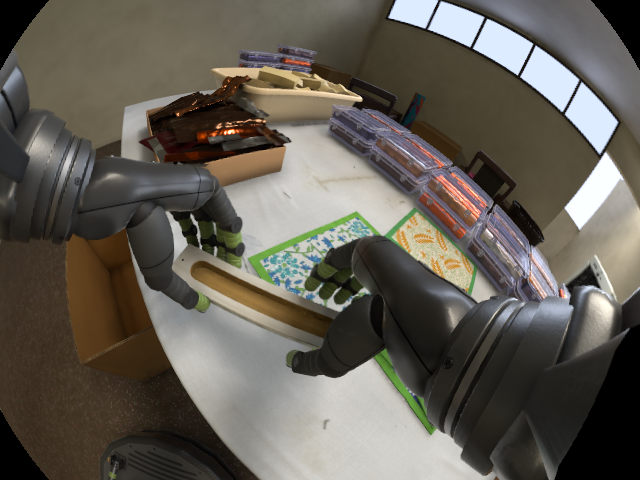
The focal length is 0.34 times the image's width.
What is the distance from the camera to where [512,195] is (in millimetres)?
2077

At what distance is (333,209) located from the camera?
41.0 cm

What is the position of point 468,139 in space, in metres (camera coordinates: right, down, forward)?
(2.021, -1.368, 2.269)

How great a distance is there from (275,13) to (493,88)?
9.205 feet

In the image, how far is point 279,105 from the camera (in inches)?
21.17

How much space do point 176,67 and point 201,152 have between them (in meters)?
2.285

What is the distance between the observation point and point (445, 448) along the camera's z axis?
169mm

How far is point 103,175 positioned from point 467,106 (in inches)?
132.94

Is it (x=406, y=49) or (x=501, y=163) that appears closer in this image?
(x=501, y=163)

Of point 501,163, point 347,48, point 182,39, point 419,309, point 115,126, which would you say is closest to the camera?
point 419,309

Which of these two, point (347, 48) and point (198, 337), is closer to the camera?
point (198, 337)

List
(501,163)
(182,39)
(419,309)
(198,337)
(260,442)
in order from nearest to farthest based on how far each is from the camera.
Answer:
1. (419,309)
2. (260,442)
3. (198,337)
4. (182,39)
5. (501,163)

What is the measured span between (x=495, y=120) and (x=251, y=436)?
338.2 centimetres

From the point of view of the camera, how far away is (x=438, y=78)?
2.145m

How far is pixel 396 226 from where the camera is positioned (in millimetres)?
431

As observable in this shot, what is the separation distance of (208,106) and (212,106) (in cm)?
2.9

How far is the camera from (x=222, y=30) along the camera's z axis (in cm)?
134.4

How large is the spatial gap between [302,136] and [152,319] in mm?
578

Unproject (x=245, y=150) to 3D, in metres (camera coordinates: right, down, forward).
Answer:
(-0.136, -0.163, 0.360)

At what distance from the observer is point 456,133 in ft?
7.741

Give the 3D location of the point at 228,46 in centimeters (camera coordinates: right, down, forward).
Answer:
(-98.9, -209.1, 154.8)

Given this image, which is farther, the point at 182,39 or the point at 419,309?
the point at 182,39

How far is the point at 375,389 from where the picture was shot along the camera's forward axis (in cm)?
22.1
